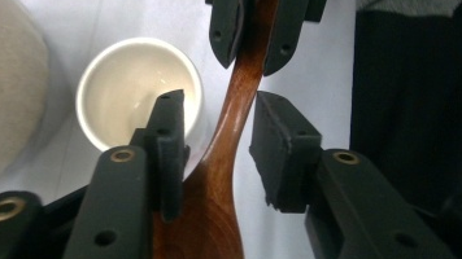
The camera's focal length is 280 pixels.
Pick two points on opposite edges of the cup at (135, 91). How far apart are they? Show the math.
Actual size ≈ 6.3 cm
Opposite edges: (76, 100), (201, 81)
Apparent size = √((201 - 76)² + (100 - 81)²) = 126 px
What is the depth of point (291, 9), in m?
0.093
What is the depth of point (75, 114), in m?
0.214
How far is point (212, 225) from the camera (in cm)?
8.8
